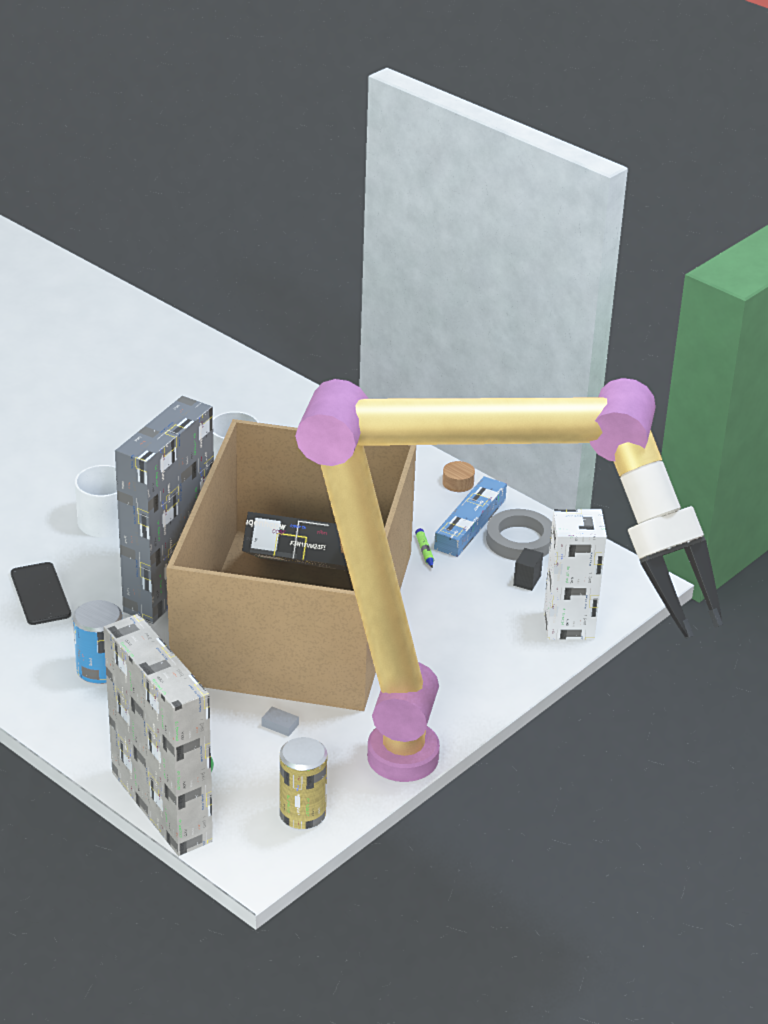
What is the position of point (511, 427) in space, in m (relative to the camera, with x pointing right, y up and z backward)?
(0.169, 0.112, -2.835)

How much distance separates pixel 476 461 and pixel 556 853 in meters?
1.135

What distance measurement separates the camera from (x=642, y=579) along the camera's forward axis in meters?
3.491

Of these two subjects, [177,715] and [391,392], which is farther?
[391,392]

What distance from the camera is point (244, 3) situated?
24.833ft

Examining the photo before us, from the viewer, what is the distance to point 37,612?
3.360m

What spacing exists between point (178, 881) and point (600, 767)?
91.8 cm

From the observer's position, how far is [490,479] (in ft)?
11.951

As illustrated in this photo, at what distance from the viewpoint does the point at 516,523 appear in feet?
11.784

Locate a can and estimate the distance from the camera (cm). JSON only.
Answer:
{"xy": [92, 638], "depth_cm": 318.2}

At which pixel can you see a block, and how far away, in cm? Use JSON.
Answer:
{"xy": [280, 721], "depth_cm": 316.1}

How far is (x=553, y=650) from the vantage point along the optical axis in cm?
333.8

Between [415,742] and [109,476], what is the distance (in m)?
0.806

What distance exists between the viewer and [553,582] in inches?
129.59

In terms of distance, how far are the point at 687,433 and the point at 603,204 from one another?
1.895 ft

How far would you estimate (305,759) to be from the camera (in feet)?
9.656

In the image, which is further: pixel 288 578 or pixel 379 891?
pixel 379 891

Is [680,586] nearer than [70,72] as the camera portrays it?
Yes

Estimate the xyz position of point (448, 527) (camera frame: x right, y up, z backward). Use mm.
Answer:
(106, -26, -3528)
